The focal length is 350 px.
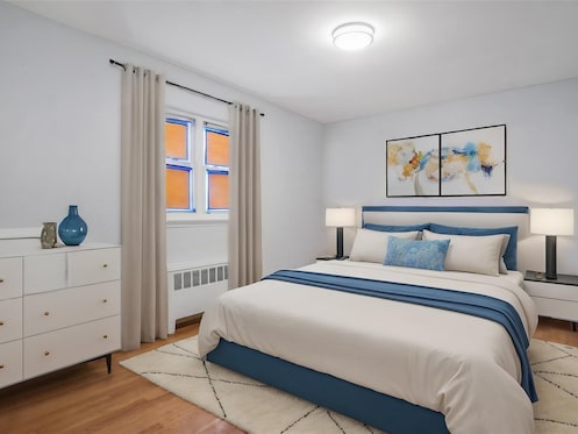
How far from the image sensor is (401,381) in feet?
5.58

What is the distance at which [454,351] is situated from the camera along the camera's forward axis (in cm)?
162

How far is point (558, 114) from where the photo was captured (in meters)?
3.69

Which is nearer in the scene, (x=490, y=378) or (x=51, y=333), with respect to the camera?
(x=490, y=378)

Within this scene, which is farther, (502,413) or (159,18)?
(159,18)

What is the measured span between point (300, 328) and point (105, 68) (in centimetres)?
255

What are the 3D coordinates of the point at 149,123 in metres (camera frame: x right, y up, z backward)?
(-1.23, 0.82, -3.06)

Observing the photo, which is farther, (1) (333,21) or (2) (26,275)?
(1) (333,21)

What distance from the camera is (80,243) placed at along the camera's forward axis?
2.52 m

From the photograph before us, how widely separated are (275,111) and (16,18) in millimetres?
2701

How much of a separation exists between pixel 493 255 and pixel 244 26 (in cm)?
292

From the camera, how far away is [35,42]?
96.4 inches

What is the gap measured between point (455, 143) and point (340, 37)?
91.1 inches

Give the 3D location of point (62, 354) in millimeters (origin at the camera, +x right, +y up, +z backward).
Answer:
(-1447, -874, -2210)

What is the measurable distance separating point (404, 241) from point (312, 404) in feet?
6.74

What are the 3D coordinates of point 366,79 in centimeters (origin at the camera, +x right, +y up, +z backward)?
(79, 140, -361)

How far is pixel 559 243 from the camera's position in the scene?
12.2ft

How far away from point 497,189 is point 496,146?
1.58 ft

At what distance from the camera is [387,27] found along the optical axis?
2593 mm

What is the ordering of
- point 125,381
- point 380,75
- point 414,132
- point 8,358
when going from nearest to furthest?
point 8,358, point 125,381, point 380,75, point 414,132

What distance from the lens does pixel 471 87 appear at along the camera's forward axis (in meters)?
3.87

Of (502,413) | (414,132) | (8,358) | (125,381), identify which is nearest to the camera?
(502,413)

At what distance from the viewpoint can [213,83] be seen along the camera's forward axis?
3.68 metres
